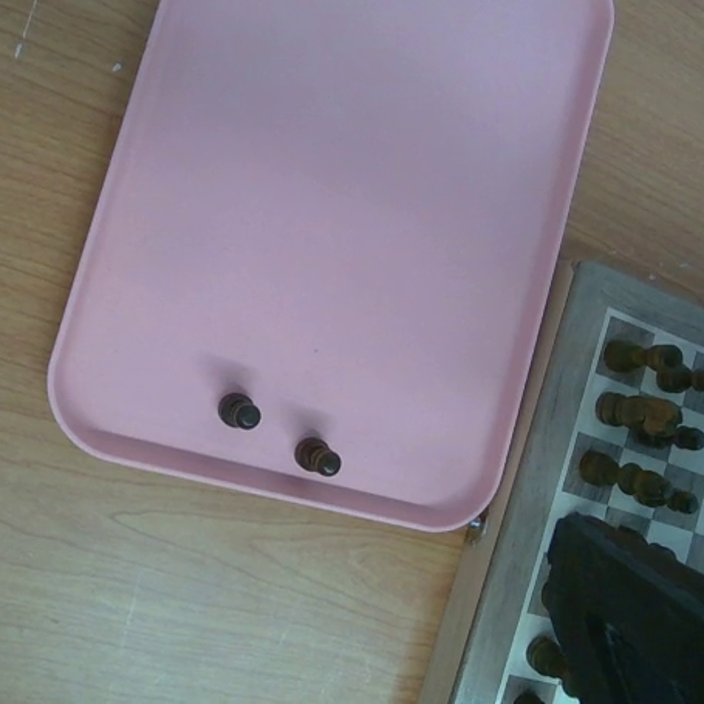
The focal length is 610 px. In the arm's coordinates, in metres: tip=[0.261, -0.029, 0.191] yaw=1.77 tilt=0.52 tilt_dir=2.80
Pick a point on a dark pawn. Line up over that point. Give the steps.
Dark pawn: at (622, 356)
Where the gripper would land: (155, 417)
Offset right in the picture ≈ 0.228 m
Offset up in the picture ≈ 0.025 m
Picture right, in the arm's axes = (cos(yaw), sin(yaw)) = (cos(1.77), sin(1.77)) = (-0.198, 0.980)
Picture up, in the arm's axes = (-sin(yaw), cos(yaw)) = (-0.980, -0.198)
Move = offset right × picture right + offset up × picture up = 0.228 × (-0.198, 0.980) + 0.025 × (-0.980, -0.198) = (-0.070, 0.218) m
New position = tip + move = (0.261, -0.029) + (-0.070, 0.218) = (0.191, 0.189) m
Length of the move = √((-0.070)² + 0.218²) = 0.229 m
Lined up to begin with (within 0.02 m)? 0.229 ≥ 0.02, so no
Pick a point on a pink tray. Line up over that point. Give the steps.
Pink tray: at (324, 235)
Where the gripper would land: (155, 417)
Offset right in the picture ≈ 0.079 m
Offset up in the picture ≈ 0.083 m
Picture right, in the arm's axes = (cos(yaw), sin(yaw)) = (cos(1.77), sin(1.77)) = (-0.198, 0.980)
Picture up, in the arm's axes = (-sin(yaw), cos(yaw)) = (-0.980, -0.198)
Move = offset right × picture right + offset up × picture up = 0.079 × (-0.198, 0.980) + 0.083 × (-0.980, -0.198) = (-0.097, 0.061) m
New position = tip + move = (0.261, -0.029) + (-0.097, 0.061) = (0.164, 0.032) m
Length of the move = √((-0.097)² + 0.061²) = 0.115 m
Lined up to begin with (within 0.02 m)? 0.115 ≥ 0.02, so no
